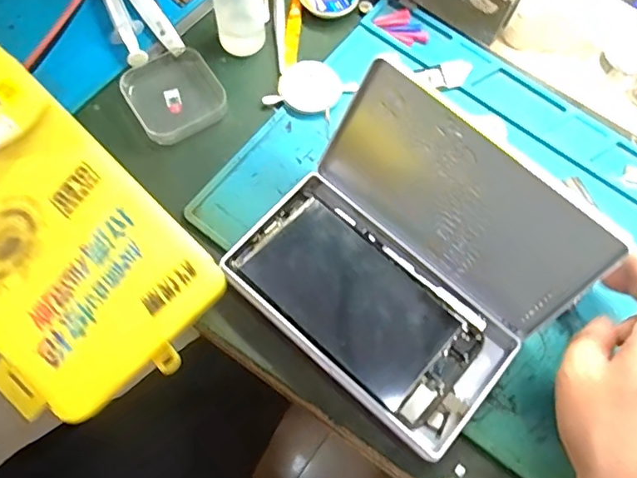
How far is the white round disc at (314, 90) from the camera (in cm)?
39.2
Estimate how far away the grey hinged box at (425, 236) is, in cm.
31.6
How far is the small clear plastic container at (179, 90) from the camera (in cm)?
37.9
